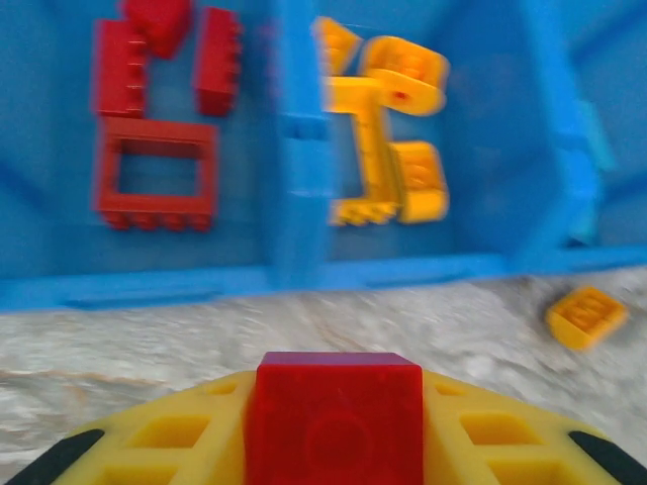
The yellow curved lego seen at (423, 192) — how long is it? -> around 5.9 cm
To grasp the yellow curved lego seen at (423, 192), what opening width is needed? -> around 3.7 cm
